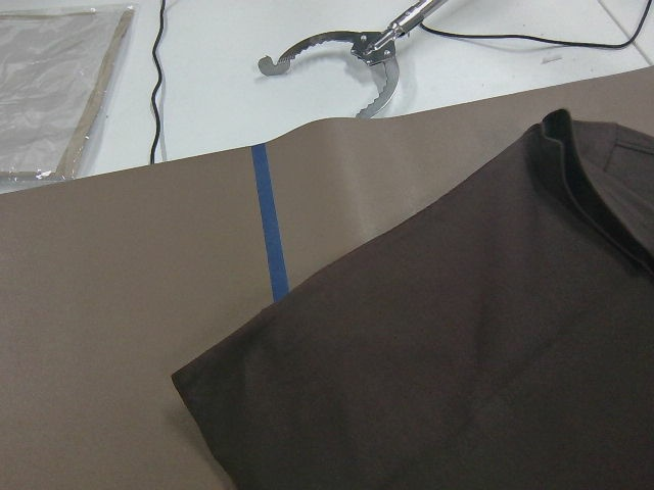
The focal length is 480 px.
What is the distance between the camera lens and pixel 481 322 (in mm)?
262

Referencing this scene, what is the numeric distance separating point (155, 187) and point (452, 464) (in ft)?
0.821

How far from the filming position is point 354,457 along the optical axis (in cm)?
23.3

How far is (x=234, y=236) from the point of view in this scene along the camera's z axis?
302mm

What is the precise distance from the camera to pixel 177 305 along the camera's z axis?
282 mm

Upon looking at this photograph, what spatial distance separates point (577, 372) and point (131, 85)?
0.519m

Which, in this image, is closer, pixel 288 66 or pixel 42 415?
pixel 42 415

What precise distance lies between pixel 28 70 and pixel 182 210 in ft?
1.278

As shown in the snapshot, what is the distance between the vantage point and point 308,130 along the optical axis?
0.337 m

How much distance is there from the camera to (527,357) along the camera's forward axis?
0.251 m

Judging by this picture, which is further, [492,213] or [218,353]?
[492,213]

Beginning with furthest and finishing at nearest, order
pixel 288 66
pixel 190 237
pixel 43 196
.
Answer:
pixel 288 66
pixel 43 196
pixel 190 237

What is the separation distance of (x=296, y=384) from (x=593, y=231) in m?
0.192

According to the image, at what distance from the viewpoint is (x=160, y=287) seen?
28.8 cm

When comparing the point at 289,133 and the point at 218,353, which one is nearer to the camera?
the point at 218,353

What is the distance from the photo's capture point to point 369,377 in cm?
25.2

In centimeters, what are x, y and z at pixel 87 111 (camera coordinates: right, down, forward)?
(-25.7, -14.6, 50.8)

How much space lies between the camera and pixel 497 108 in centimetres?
34.1

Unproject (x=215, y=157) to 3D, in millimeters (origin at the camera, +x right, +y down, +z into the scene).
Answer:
(-79, -64, 336)

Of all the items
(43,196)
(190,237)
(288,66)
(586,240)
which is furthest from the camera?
(288,66)

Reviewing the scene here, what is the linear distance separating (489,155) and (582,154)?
0.060 m

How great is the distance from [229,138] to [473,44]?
0.291 metres

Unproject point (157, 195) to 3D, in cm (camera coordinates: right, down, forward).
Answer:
(-11.5, -3.6, 32.3)
